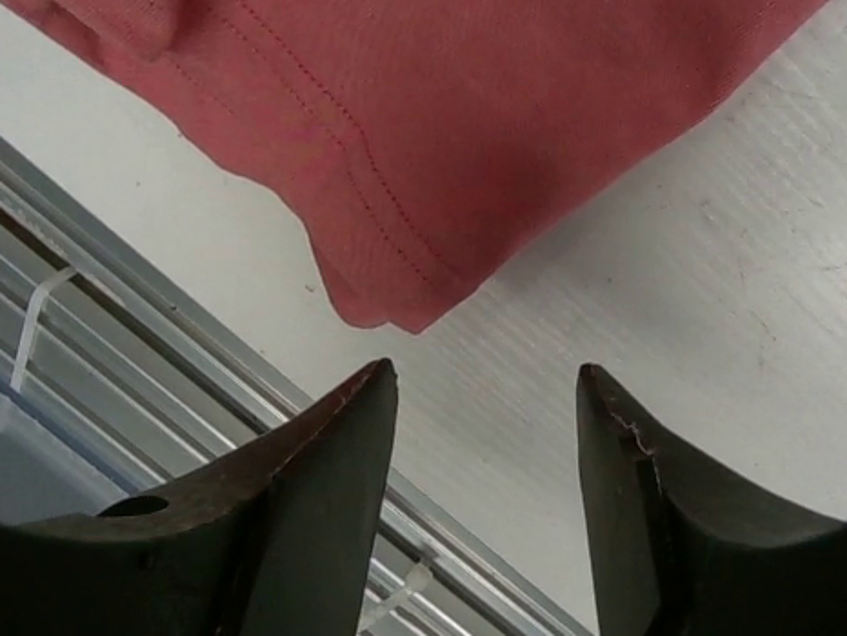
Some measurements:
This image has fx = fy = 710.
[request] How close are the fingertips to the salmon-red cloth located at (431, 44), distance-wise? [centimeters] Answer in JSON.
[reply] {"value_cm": 7.2}
